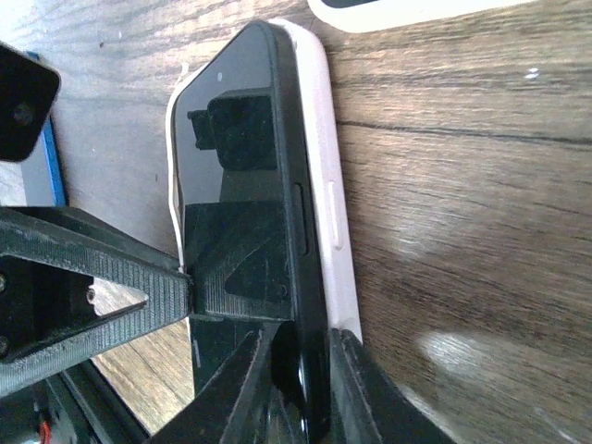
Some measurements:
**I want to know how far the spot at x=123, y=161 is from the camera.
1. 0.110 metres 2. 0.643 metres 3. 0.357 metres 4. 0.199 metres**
4.

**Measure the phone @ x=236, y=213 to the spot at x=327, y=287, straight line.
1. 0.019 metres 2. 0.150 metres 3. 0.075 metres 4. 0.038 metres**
4.

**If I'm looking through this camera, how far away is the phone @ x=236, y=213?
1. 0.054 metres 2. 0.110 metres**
2.

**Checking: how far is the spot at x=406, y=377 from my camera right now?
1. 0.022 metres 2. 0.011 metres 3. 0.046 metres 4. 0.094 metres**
4.

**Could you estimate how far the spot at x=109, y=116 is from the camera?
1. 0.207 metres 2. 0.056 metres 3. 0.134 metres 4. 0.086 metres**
1.

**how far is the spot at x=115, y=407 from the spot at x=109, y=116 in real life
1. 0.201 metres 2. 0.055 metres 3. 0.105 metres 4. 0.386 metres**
1.

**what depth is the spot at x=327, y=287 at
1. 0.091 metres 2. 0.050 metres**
1.

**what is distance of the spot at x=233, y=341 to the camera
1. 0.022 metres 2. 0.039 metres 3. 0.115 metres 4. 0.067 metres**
3.

